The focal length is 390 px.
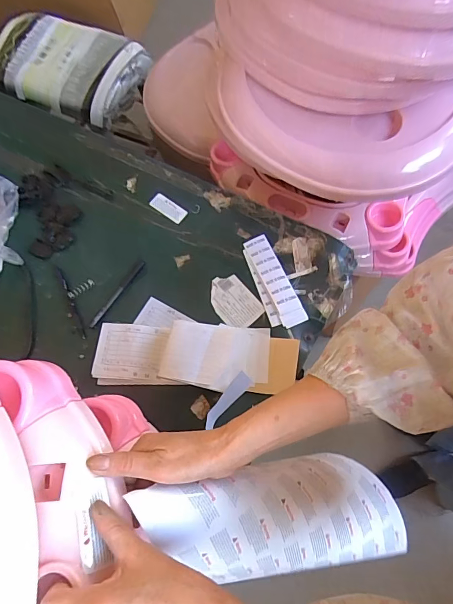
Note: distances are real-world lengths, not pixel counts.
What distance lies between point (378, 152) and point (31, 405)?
1.766 ft

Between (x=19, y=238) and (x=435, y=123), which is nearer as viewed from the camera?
(x=435, y=123)

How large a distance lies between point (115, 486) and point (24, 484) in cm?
6.9

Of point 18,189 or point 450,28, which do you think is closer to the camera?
point 450,28

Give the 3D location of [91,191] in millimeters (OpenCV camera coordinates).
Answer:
(-228, -180, 745)

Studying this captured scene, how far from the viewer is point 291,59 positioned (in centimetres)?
56.5

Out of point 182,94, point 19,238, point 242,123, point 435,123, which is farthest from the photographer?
point 182,94

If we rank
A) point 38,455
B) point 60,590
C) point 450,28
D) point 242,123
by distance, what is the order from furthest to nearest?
point 242,123, point 450,28, point 38,455, point 60,590

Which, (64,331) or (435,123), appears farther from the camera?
(64,331)

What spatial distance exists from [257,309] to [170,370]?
6.68 inches

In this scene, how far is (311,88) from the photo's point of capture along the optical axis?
58.2 centimetres

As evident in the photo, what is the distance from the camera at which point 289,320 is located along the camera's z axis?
0.604 meters

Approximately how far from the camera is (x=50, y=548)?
11.55 inches

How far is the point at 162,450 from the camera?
335mm

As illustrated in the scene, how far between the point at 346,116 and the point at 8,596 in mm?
665

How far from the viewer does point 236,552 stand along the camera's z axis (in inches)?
13.94

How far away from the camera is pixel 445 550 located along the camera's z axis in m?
0.948

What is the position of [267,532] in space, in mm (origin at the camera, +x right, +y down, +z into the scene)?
(44, 237, 360)

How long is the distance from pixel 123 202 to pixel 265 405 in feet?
1.652

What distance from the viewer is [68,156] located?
773mm

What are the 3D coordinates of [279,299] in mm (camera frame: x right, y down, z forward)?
(90, 6, 615)

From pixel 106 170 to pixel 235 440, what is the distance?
0.582 metres

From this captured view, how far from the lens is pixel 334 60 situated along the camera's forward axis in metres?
0.515
